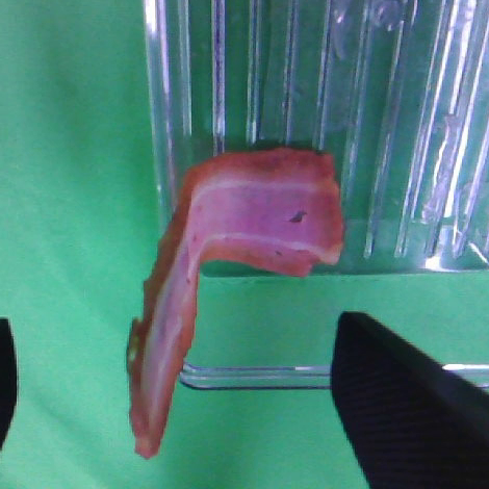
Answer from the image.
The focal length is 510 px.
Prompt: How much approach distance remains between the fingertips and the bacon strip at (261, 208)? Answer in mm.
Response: Roughly 67 mm.

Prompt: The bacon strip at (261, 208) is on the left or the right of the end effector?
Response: Right.

